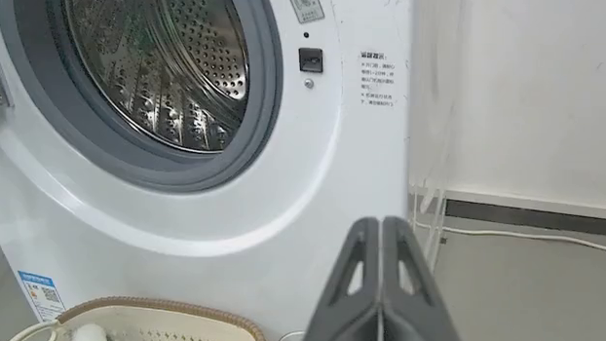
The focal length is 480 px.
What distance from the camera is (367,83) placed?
1.381 feet

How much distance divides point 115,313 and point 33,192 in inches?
7.50

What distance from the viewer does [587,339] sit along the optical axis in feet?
2.306

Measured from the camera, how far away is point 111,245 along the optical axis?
0.659 metres

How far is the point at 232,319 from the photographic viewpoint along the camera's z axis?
2.041 ft

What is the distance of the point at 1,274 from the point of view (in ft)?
3.381

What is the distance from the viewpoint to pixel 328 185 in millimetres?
484

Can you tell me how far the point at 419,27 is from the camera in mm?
407

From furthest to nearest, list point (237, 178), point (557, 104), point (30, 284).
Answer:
point (557, 104) → point (30, 284) → point (237, 178)

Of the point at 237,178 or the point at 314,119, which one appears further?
the point at 237,178

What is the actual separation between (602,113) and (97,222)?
2.810 feet

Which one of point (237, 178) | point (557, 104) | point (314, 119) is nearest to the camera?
point (314, 119)

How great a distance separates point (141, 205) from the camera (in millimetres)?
628

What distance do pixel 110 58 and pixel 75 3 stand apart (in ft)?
0.252

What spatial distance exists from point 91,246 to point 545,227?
84.9 centimetres

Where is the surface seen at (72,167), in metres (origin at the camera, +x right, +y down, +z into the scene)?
(-0.289, -0.003, 0.647)

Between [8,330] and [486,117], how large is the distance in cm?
95.5

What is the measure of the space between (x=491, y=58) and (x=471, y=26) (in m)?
0.071

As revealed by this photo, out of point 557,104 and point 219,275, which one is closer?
point 219,275

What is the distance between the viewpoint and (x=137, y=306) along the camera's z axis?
670 millimetres

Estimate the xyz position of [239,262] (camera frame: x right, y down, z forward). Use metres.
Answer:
(-0.076, 0.111, 0.584)

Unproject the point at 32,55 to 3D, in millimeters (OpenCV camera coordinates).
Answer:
(-308, -131, 599)

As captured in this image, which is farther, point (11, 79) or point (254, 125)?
point (11, 79)
